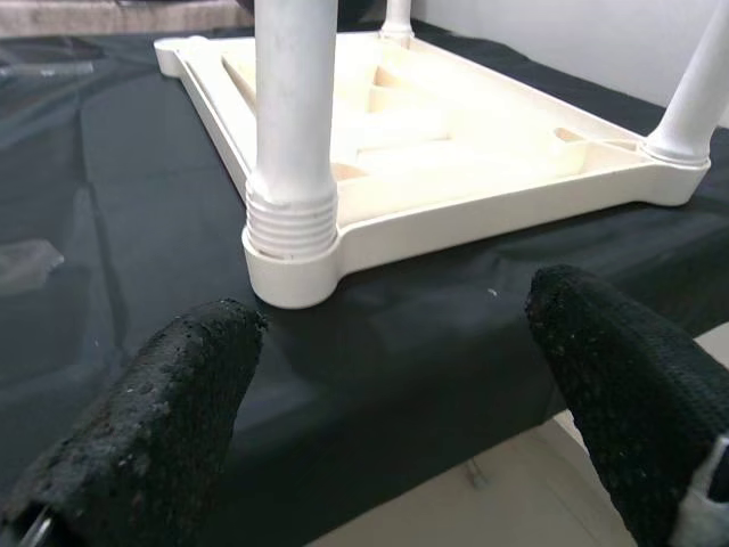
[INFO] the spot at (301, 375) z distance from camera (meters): 0.229
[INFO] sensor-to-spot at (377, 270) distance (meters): 0.292
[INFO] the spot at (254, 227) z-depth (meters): 0.239
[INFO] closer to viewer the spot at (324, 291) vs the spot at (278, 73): spot at (278, 73)
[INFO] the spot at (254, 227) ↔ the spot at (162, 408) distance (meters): 0.186
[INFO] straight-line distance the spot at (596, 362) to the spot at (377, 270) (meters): 0.217
